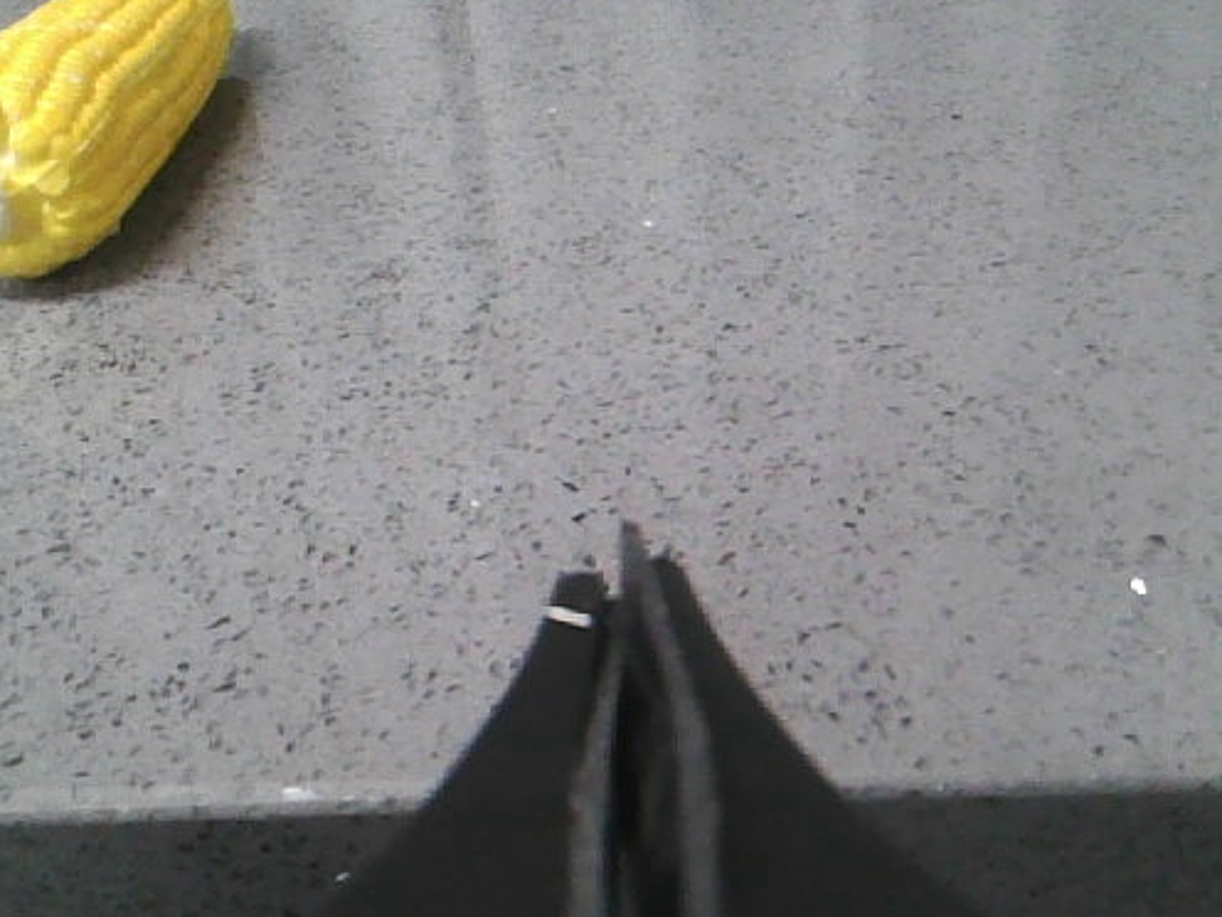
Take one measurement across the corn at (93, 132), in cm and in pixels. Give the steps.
Physical span ≈ 5.0 cm
Edges: (13, 25), (138, 193)
Span in the image = sqrt((138 - 13)^2 + (193 - 25)^2) = 209 px
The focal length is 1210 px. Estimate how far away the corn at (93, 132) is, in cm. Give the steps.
Depth = focal length * physical span / span in the image = 1210 * 5.0 / 209 = 28.9 cm
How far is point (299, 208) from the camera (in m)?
0.326
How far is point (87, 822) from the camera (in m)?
0.172
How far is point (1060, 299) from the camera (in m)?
0.264
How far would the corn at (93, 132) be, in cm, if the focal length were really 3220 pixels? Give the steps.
Depth = focal length * physical span / span in the image = 3220 * 5.0 / 209 = 77.0 cm
